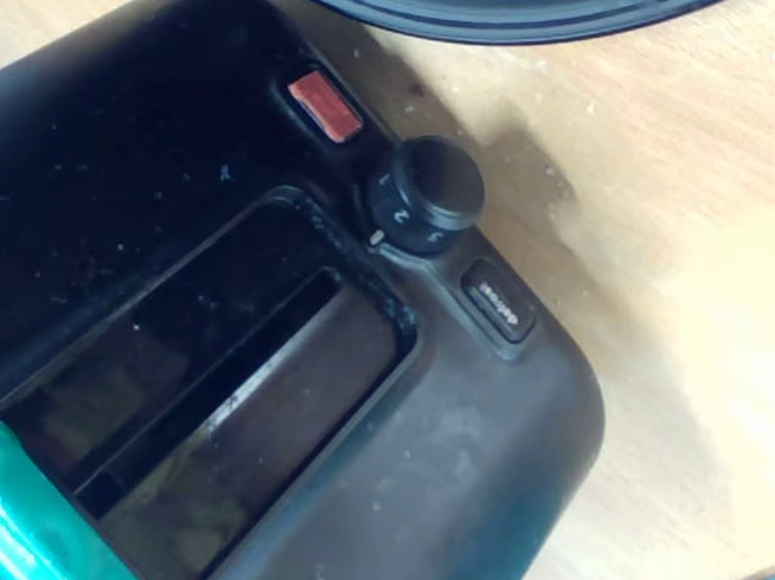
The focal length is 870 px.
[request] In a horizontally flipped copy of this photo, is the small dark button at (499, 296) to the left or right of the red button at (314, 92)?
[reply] Left.
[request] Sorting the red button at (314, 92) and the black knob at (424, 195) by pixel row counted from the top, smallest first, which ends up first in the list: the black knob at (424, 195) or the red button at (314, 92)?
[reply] The red button.
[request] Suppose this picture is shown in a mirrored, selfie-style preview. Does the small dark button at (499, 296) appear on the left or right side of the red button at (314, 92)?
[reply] Left.
